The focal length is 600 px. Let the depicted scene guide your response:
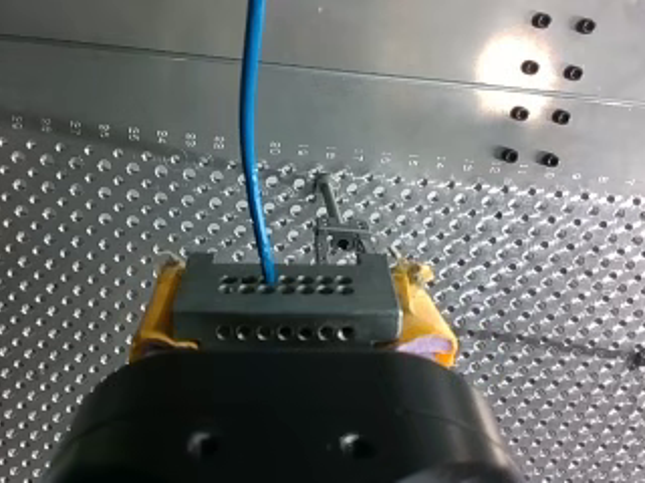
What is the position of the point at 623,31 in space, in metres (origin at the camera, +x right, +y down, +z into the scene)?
(0.199, -0.139, 0.416)

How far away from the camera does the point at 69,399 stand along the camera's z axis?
19.25 inches

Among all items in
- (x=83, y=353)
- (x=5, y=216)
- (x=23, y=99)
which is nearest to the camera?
(x=23, y=99)

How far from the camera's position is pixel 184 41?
0.397 meters

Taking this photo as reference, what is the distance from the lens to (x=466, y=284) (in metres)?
0.477

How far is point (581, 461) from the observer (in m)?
0.550

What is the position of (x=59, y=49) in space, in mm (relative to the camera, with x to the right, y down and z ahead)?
(-174, -128, 393)

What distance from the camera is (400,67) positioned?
1.358 ft

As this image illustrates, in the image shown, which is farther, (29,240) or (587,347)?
(587,347)

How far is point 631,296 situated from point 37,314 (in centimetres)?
46.6

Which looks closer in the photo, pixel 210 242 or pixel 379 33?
pixel 379 33

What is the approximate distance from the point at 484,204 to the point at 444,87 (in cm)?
9.3

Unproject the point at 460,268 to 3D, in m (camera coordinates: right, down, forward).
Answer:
(0.106, 0.021, 0.472)

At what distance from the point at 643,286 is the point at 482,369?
138mm

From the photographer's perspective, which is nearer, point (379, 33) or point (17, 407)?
point (379, 33)

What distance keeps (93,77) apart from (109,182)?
0.073m

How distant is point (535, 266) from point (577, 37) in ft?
0.546

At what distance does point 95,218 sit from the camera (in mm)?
435

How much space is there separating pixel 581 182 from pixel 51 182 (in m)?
0.383

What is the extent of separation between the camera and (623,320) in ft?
1.638

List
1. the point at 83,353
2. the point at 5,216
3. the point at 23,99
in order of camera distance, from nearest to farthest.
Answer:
the point at 23,99
the point at 5,216
the point at 83,353

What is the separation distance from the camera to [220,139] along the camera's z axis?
422 mm

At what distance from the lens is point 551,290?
484mm
